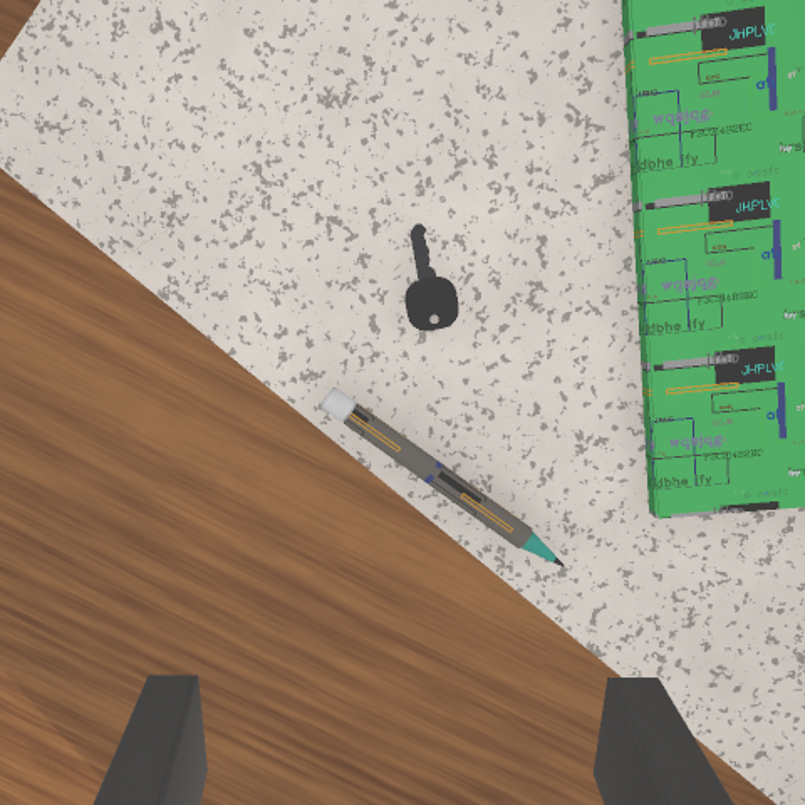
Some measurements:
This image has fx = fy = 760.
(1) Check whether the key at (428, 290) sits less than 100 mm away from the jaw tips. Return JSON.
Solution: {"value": false}
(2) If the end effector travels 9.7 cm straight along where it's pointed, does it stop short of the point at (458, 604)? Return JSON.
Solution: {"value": true}
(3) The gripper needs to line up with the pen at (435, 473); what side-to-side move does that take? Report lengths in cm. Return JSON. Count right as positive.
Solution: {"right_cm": 3}
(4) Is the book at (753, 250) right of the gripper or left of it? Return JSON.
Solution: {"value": "right"}
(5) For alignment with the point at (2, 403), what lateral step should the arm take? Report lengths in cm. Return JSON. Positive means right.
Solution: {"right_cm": -17}
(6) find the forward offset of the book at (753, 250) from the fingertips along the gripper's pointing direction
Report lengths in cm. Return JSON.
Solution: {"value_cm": 21}
